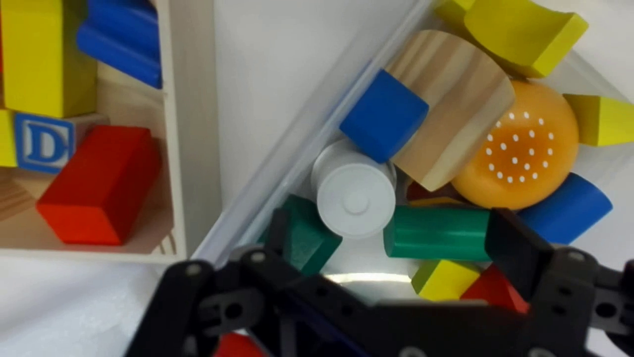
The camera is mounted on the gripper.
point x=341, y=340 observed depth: 8 cm
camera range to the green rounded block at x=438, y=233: 20 cm
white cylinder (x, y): x=356, y=198
